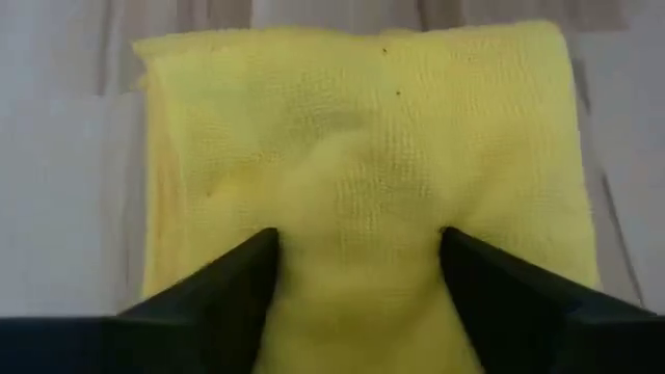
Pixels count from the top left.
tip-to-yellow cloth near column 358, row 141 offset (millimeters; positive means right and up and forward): (-2, 33, 6)
